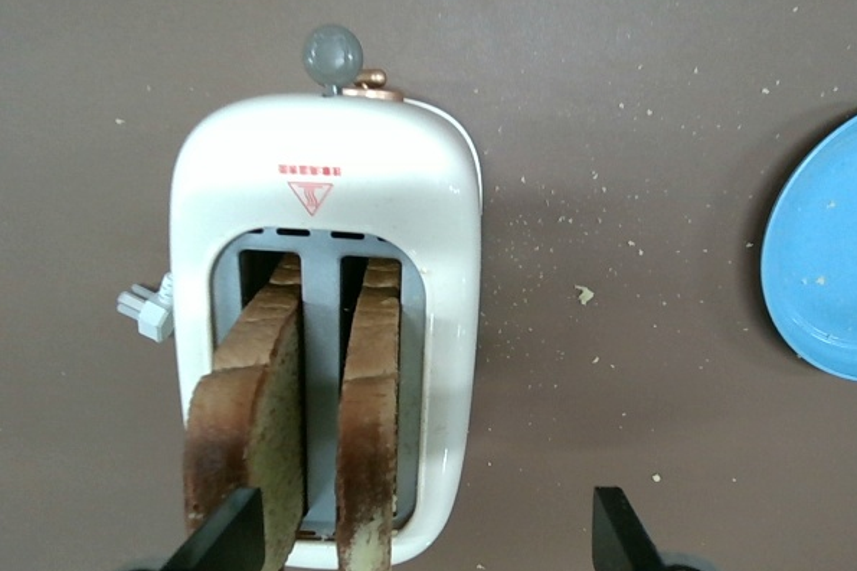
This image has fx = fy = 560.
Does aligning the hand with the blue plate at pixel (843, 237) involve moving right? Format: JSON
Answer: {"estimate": true}
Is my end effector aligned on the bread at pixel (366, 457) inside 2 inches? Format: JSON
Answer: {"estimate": true}
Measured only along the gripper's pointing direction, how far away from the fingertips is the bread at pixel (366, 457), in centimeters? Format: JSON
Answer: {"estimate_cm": 0.9}
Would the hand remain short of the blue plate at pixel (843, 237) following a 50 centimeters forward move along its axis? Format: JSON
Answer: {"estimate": false}
